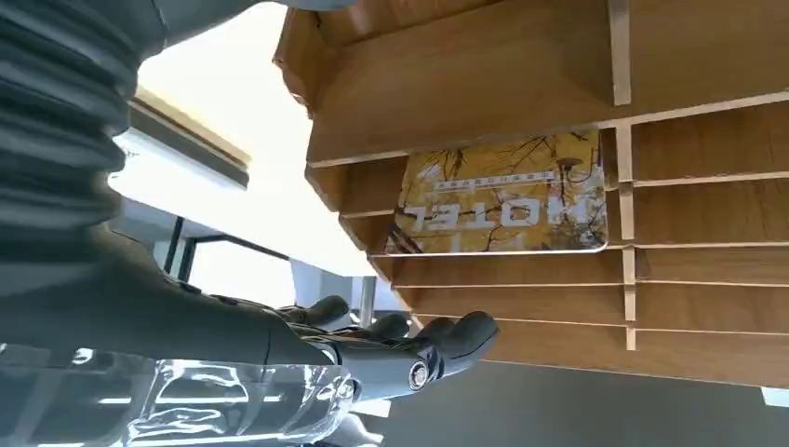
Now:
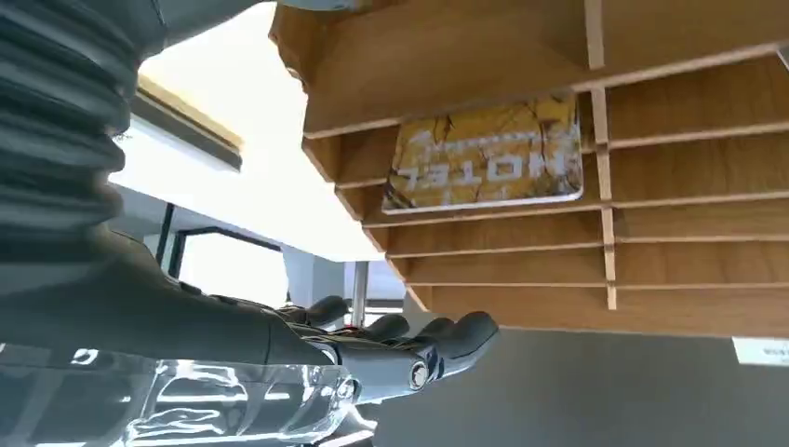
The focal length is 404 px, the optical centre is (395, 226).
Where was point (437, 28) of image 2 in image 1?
[450, 55]
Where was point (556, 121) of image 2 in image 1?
[578, 162]
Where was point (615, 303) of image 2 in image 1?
[634, 344]
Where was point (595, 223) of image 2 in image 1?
[615, 263]
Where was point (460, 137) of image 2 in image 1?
[472, 174]
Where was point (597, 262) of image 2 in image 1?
[616, 301]
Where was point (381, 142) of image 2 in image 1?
[388, 170]
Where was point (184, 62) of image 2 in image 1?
[192, 81]
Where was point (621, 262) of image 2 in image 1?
[641, 302]
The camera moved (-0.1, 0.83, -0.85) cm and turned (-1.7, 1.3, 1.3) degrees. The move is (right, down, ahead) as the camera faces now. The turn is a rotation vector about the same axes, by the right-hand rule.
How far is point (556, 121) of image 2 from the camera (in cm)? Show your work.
Same point in image 1: (578, 162)
Lens distortion: small
Corrected for the turn = (578, 162) rotated by (1.7, -1.3, -1.3) degrees = (566, 146)
Disparity in y = 146 - 121 = 25 px
Pixels from centre = 146 - 226 = -80 px
Depth = (focal length * move down - pixels from centre * move ahead) / disparity = (404 * 0.83 - (-80) * (-0.85)) / 25 = (335.32 - 68) / 25 = 267.32 / 25 = 10.7 cm
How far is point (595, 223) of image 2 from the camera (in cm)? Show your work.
Same point in image 1: (615, 263)
Lens distortion: small
Corrected for the turn = (615, 263) rotated by (1.7, -1.3, -1.3) degrees = (603, 246)
Disparity in y = 246 - 223 = 23 px
Pixels from centre = 246 - 226 = 20 px
Depth = (focal length * move down - pixels from centre * move ahead) / disparity = (404 * 0.83 - 20 * (-0.85)) / 23 = (335.32 - (-17)) / 23 = 352.32 / 23 = 15.3 cm
